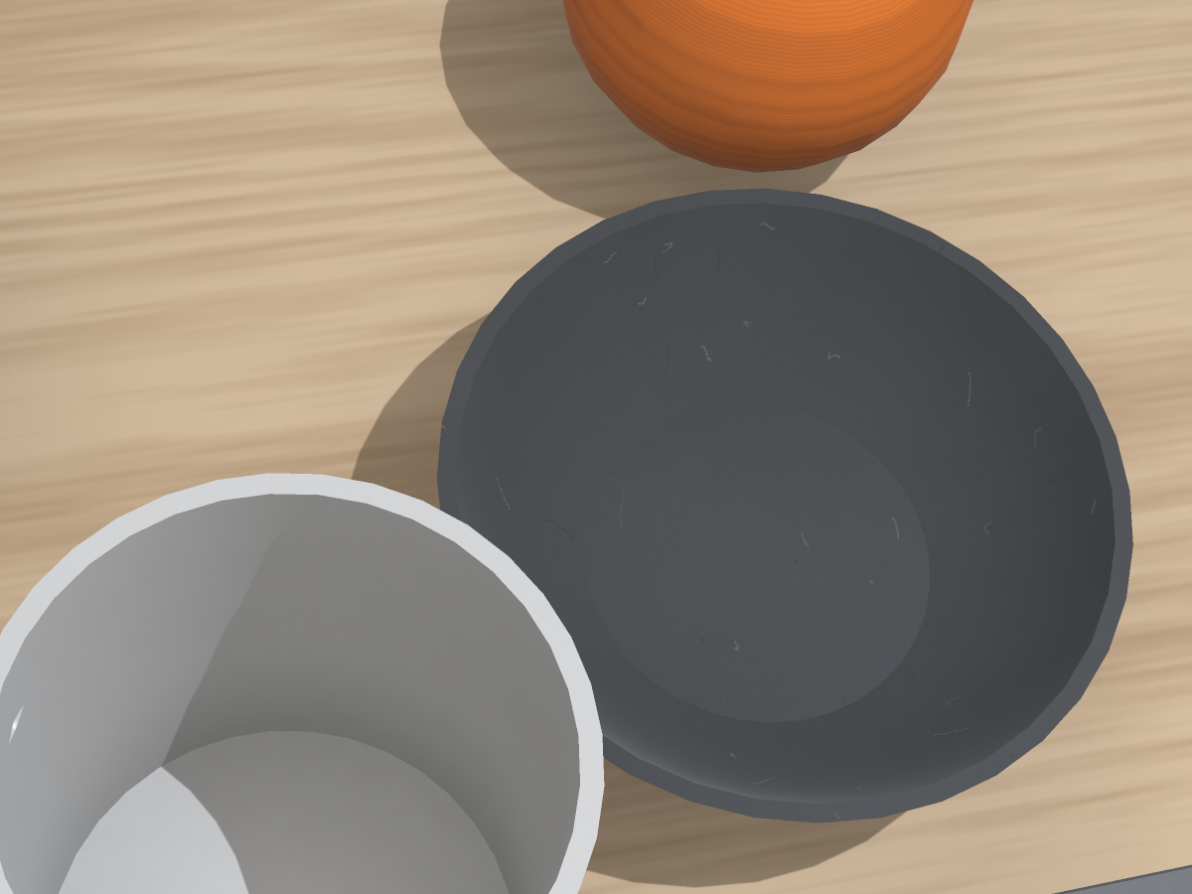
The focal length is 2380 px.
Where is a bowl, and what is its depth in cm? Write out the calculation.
Pixel: (797, 500)
Edges: (614, 216), (985, 780)
Apparent size = √((985 - 614)² + (780 - 216)²) = 675 px
Real size ≈ 11.3 cm
Distance = focal length · real size / apparent size = 2380 · 11.3 / 675 = 39.8 cm
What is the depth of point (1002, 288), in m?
0.404
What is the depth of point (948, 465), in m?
0.414
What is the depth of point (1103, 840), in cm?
39.5
